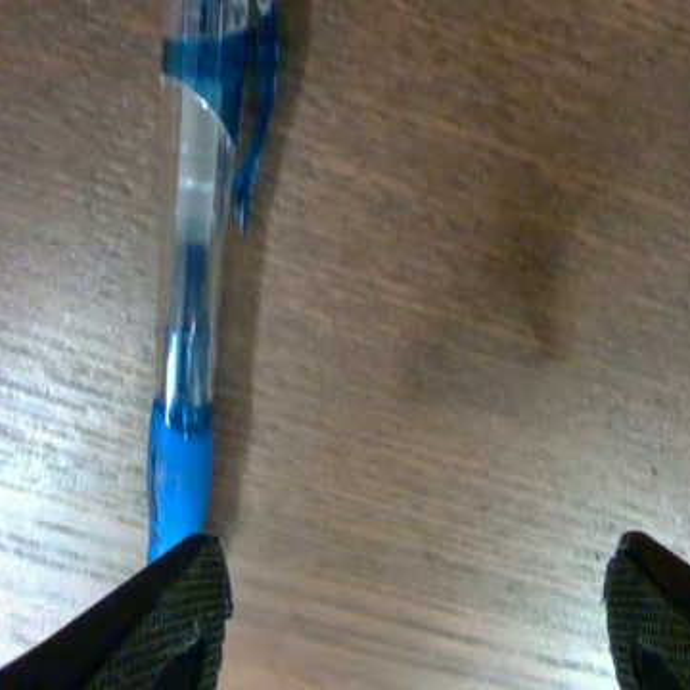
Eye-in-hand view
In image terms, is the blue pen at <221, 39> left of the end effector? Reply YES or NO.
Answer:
YES
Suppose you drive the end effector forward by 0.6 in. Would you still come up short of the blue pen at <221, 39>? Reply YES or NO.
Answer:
YES
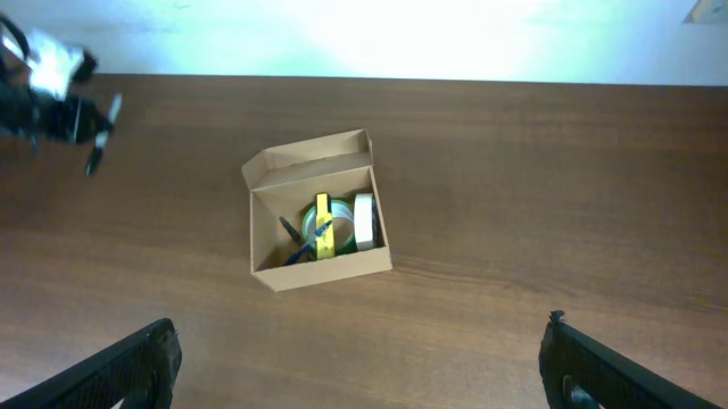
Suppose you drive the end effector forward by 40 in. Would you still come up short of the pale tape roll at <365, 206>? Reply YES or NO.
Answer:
NO
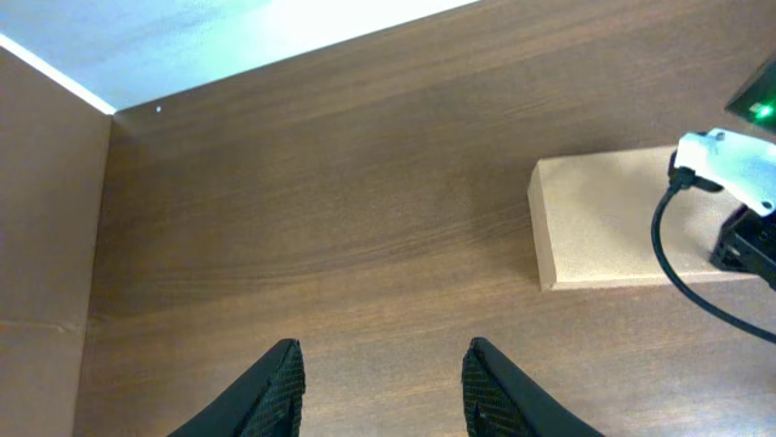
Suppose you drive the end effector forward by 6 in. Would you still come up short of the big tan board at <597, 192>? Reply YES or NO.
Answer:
YES
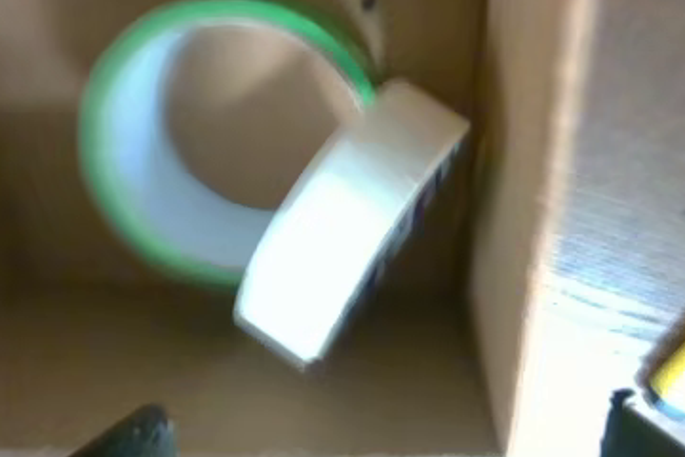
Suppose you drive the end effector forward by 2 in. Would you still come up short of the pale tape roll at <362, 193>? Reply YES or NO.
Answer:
YES
